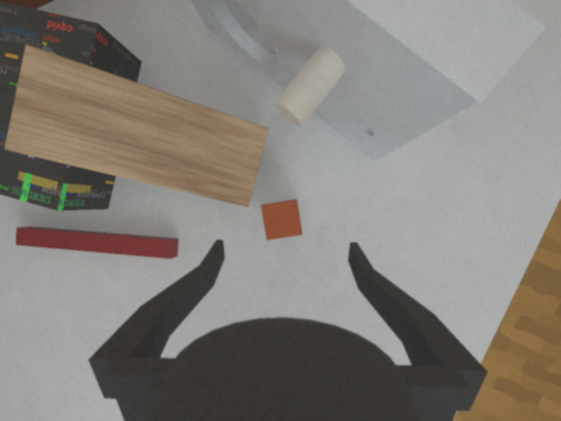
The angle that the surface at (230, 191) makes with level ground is 23°.
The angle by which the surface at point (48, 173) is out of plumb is 90°.
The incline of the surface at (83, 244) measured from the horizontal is 0°.
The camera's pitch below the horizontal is 85°.
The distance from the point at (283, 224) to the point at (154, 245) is 4.2 inches.
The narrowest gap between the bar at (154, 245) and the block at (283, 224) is 3.0 inches.
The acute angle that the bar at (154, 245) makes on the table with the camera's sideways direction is 4°.
